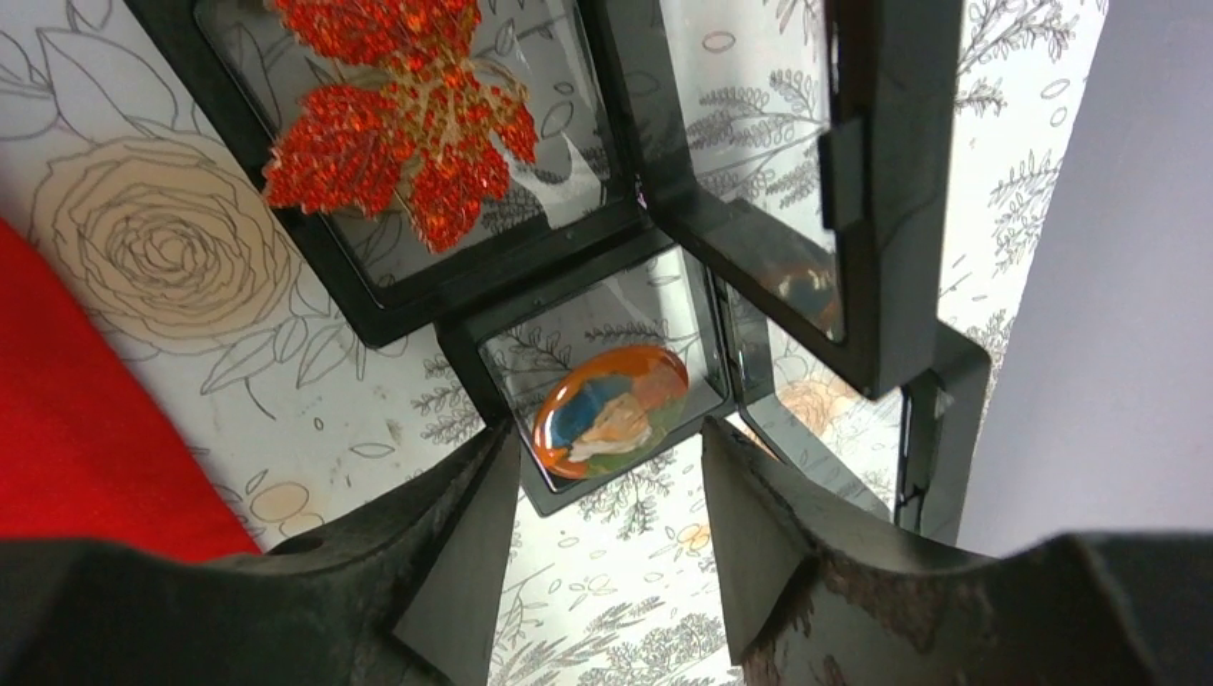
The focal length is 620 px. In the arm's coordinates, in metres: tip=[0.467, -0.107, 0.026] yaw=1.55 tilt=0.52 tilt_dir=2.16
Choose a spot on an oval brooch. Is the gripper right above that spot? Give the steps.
Oval brooch: pixel (611, 409)
Going straight down, the gripper lands at: (603, 417)
Offset right in the image ≈ 0.002 m
Offset up in the image ≈ 0.002 m
Image right, in the arm's axes = (cos(yaw), sin(yaw)) = (cos(1.55), sin(1.55)) = (0.021, 1.000)
Image up, in the arm's axes = (-sin(yaw), cos(yaw)) = (-1.000, 0.021)
Move = offset right × image right + offset up × image up = 0.002 × (0.021, 1.000) + 0.002 × (-1.000, 0.021) = (-0.002, 0.002) m
New position = tip + move = (0.467, -0.107) + (-0.002, 0.002) = (0.465, -0.105) m
Length of the move = √((-0.002)² + 0.002²) = 0.003 m
Lined up (within 0.02 m)? 0.003 < 0.02, so yes
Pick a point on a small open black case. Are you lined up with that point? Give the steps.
Small open black case: pixel (501, 375)
Going straight down, the gripper lands at: (603, 417)
Offset right in the image ≈ -0.020 m
Offset up in the image ≈ 0.009 m
Image right, in the arm's axes = (cos(yaw), sin(yaw)) = (cos(1.55), sin(1.55)) = (0.021, 1.000)
Image up, in the arm's axes = (-sin(yaw), cos(yaw)) = (-1.000, 0.021)
Move = offset right × image right + offset up × image up = -0.020 × (0.021, 1.000) + 0.009 × (-1.000, 0.021) = (-0.009, -0.020) m
New position = tip + move = (0.467, -0.107) + (-0.009, -0.020) = (0.458, -0.127) m
Length of the move = √((-0.009)² + (-0.020)²) = 0.022 m
Lined up (within 0.02 m)? 0.022 ≥ 0.02, so no
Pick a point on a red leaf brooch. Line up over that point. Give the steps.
Red leaf brooch: pixel (401, 115)
Going straight down, the gripper lands at: (603, 417)
Offset right in the image ≈ -0.035 m
Offset up in the image ≈ 0.075 m
Image right, in the arm's axes = (cos(yaw), sin(yaw)) = (cos(1.55), sin(1.55)) = (0.021, 1.000)
Image up, in the arm's axes = (-sin(yaw), cos(yaw)) = (-1.000, 0.021)
Move = offset right × image right + offset up × image up = -0.035 × (0.021, 1.000) + 0.075 × (-1.000, 0.021) = (-0.076, -0.033) m
New position = tip + move = (0.467, -0.107) + (-0.076, -0.033) = (0.391, -0.140) m
Length of the move = √((-0.076)² + (-0.033)²) = 0.083 m
Already lined up (within 0.02 m)? 0.083 ≥ 0.02, so no
